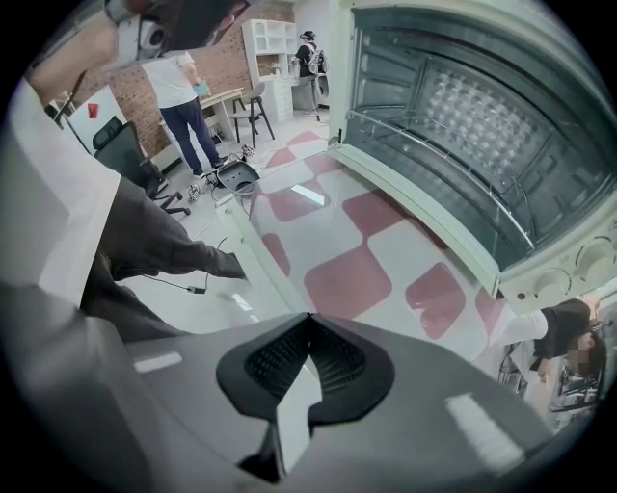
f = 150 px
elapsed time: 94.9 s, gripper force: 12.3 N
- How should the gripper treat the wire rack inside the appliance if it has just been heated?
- Let it cool before touching it, then pull it out slowly and keep it level.
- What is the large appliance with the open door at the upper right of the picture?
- A toaster oven
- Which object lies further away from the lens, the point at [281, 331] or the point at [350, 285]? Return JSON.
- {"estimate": "point at [350, 285]"}
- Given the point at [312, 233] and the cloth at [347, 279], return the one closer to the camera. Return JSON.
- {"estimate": "cloth at [347, 279]"}
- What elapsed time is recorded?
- 94.9 s
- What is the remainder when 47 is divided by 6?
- 5
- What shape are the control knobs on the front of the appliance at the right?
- The control knobs are round.
